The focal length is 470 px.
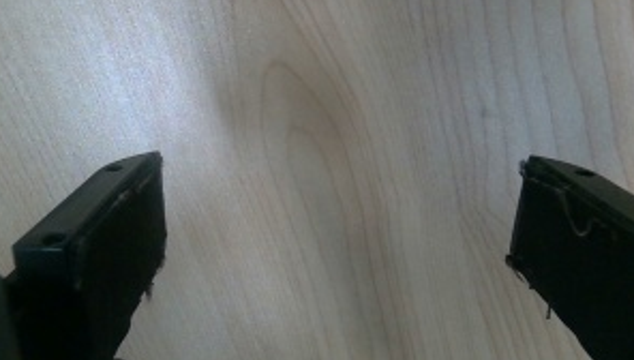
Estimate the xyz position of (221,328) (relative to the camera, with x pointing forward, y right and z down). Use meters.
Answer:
(0.170, -0.035, 0.054)

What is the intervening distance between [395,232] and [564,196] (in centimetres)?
8.1

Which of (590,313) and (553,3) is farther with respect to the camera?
(553,3)

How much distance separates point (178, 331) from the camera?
0.553 ft

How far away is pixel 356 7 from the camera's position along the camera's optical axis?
0.456 ft

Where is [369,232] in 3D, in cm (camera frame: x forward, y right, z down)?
(16.3, 1.8, 1.8)

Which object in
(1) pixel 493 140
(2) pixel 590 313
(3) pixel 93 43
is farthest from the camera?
(1) pixel 493 140

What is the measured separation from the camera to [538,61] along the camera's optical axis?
0.15 m

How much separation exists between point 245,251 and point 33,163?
7.5 centimetres

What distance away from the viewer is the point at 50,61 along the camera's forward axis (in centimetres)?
13.5

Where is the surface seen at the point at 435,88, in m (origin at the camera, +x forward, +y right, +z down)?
(0.150, 0.038, -0.029)

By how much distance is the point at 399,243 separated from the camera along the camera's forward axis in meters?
0.17

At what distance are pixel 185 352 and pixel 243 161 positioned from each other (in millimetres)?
77

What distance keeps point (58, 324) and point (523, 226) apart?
87mm

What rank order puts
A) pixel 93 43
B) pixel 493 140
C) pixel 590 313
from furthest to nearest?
pixel 493 140, pixel 93 43, pixel 590 313

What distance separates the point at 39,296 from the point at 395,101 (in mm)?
115

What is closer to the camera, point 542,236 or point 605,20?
point 542,236

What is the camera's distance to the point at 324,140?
0.15 metres

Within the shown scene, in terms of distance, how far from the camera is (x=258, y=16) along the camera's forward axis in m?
0.14

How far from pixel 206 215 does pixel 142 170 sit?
0.220ft

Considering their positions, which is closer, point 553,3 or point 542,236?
point 542,236

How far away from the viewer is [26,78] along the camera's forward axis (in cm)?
13.6

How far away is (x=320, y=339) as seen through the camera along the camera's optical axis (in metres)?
0.17
